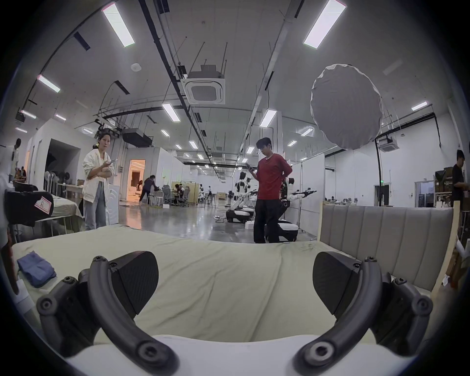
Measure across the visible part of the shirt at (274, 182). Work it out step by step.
Physical size ≈ 68.4 cm
Edge pixels: (274, 153), (274, 199)
Apparent size = 199 − 153 = 46 px
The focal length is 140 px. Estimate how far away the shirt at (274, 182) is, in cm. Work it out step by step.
Distance from the camera = focal length × physical size ÷ apparent size = 140 × 68.4 ÷ 46 = 208.2 cm
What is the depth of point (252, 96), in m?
5.35
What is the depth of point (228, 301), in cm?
38.4
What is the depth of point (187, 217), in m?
4.34
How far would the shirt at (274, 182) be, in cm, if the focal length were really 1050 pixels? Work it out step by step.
Distance from the camera = focal length × physical size ÷ apparent size = 1050 × 68.4 ÷ 46 = 1561.3 cm
